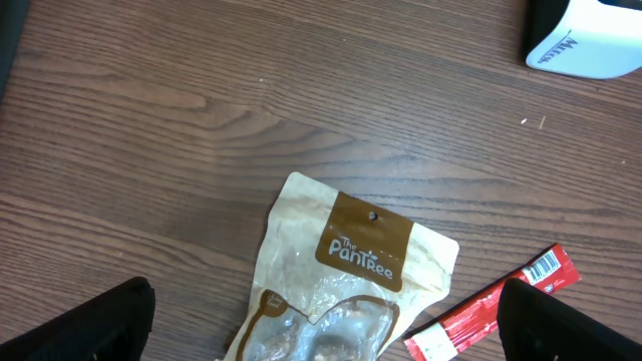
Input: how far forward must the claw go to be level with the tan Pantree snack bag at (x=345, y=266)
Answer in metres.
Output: 0.121
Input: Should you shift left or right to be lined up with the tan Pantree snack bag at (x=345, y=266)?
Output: right
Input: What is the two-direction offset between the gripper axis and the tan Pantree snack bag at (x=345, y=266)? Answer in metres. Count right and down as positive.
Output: 0.018, 0.093
